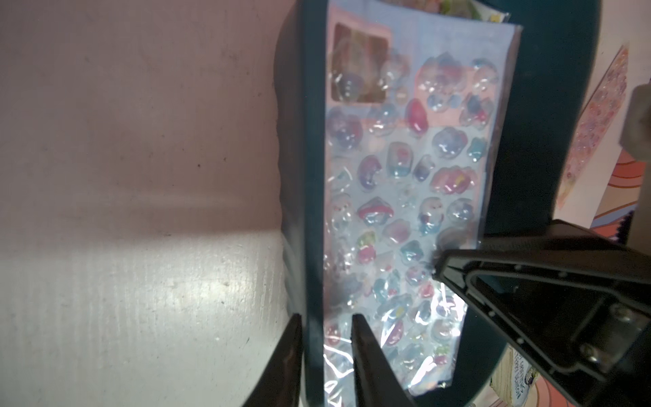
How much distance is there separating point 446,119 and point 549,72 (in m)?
0.072

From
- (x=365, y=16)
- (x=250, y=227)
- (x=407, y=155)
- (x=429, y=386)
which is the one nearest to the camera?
(x=365, y=16)

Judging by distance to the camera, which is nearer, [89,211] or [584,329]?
[89,211]

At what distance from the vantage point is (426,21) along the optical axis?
3.18 inches

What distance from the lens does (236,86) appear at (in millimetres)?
98

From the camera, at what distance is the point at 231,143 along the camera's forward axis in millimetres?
103

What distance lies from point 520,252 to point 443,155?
0.062 metres

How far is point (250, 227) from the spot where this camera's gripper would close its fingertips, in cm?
5.9

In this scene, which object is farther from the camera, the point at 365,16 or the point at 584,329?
the point at 584,329

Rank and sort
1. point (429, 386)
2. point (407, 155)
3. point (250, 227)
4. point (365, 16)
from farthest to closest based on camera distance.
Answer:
point (429, 386) → point (250, 227) → point (407, 155) → point (365, 16)

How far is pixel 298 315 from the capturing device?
92 millimetres

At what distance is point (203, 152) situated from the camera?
0.099 meters

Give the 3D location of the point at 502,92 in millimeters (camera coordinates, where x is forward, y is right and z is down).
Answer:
(110, 86, -49)

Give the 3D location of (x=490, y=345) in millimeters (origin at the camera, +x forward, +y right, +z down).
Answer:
(166, 120, 99)

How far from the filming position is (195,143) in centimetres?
9.7

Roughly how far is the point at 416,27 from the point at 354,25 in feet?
0.076

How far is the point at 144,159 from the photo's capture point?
0.090 meters

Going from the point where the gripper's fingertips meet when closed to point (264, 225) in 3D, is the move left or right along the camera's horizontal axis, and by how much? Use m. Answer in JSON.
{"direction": "left", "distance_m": 0.033}

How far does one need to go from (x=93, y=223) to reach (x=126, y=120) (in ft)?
0.129

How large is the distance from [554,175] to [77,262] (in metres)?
0.239

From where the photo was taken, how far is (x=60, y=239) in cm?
8.4

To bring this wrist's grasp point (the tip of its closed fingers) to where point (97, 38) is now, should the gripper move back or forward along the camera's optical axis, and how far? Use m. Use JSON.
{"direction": "back", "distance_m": 0.020}

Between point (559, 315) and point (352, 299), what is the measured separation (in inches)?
4.25

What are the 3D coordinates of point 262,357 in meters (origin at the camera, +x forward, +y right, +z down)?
(0.144, -0.040, 0.093)

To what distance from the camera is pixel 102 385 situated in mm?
104

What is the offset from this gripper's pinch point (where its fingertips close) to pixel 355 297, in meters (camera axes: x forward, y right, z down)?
(0.025, 0.015, -0.002)
